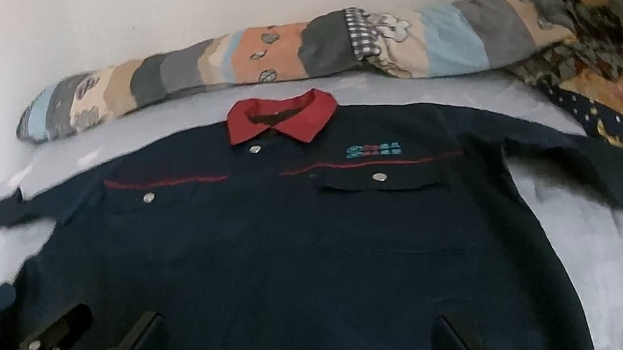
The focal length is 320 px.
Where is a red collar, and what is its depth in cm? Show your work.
Position in the image: (315, 105)
Edge pixels: (227, 129), (334, 111)
Size in pixels = √((334 − 227)² + (129 − 111)²) = 109 px
Physical size ≈ 16.3 cm
Depth = focal length × physical size / size in pixels = 320 × 16.3 / 109 = 47.9 cm
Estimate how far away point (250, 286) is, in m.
0.238
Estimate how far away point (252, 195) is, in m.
0.337
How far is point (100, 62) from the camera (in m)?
1.148
